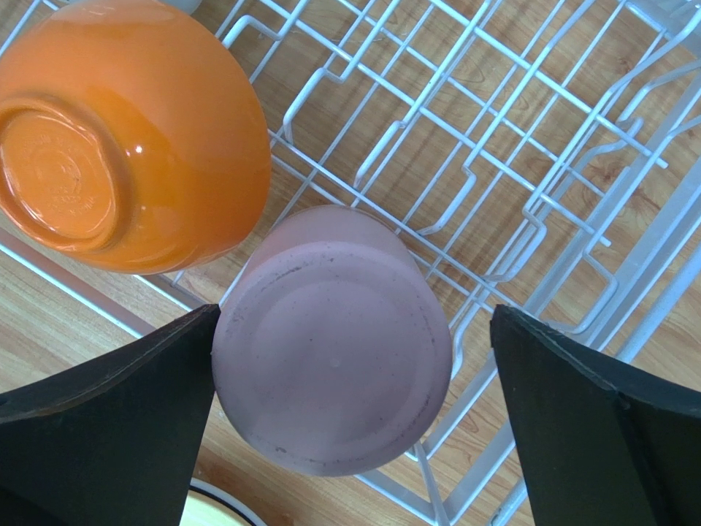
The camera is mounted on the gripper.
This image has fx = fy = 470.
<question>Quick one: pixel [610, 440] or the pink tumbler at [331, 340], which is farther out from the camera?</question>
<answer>The pink tumbler at [331, 340] is further away.</answer>
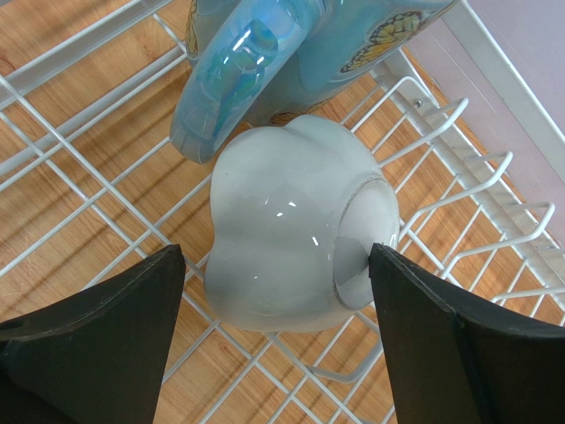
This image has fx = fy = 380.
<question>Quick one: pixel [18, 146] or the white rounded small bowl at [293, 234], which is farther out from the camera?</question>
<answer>Pixel [18, 146] is further away.</answer>
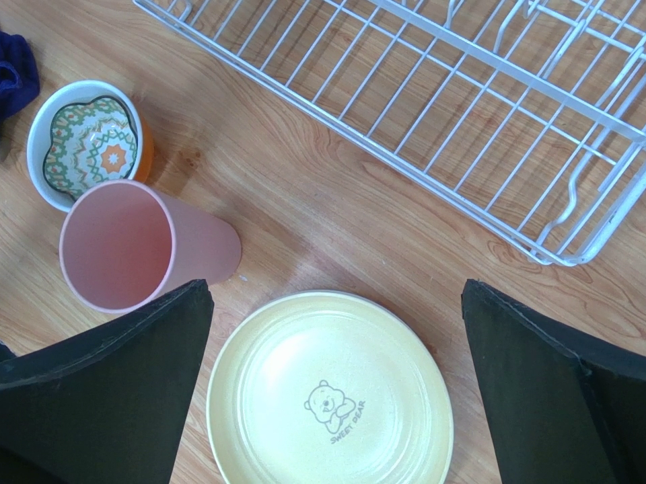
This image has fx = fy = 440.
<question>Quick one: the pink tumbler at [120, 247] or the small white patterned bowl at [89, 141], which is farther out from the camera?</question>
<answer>The small white patterned bowl is further away.</answer>
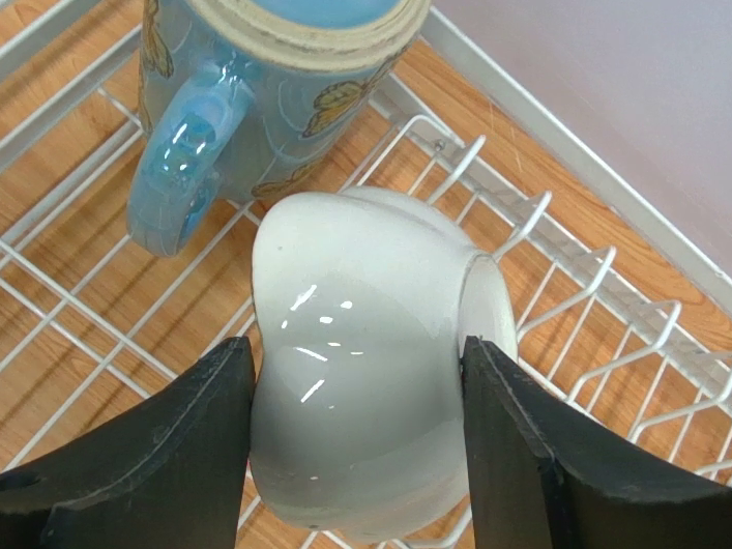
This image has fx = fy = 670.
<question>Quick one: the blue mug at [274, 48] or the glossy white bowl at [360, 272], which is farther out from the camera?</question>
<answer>The blue mug is further away.</answer>
